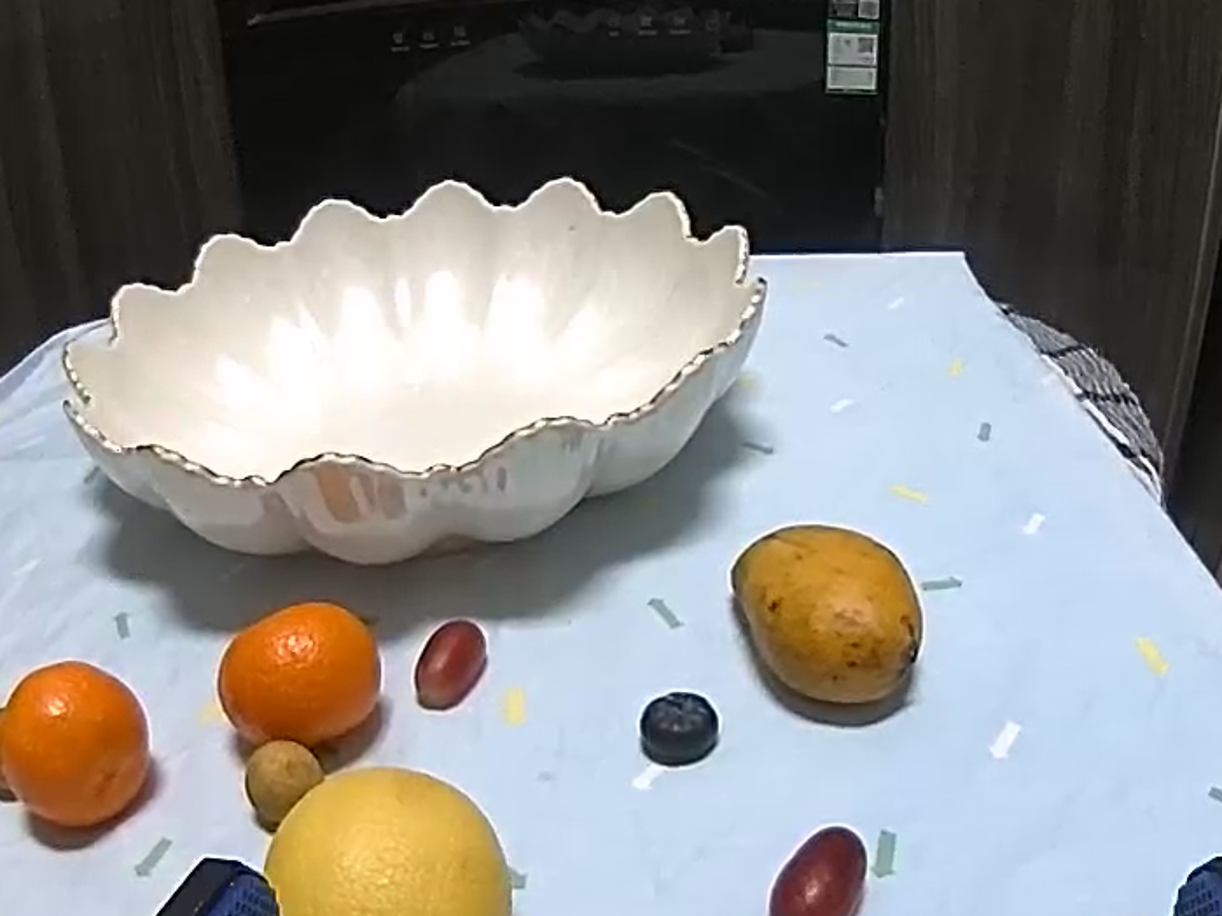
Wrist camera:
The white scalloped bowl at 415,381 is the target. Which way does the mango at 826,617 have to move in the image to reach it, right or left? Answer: left
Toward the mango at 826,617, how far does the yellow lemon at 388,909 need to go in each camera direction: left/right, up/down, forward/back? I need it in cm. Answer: right 9.1 / up 5.1 / forward 9.7
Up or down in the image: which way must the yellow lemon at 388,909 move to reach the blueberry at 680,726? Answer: up
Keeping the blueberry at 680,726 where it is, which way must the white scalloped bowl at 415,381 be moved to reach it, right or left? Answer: right
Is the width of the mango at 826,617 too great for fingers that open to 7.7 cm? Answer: No.
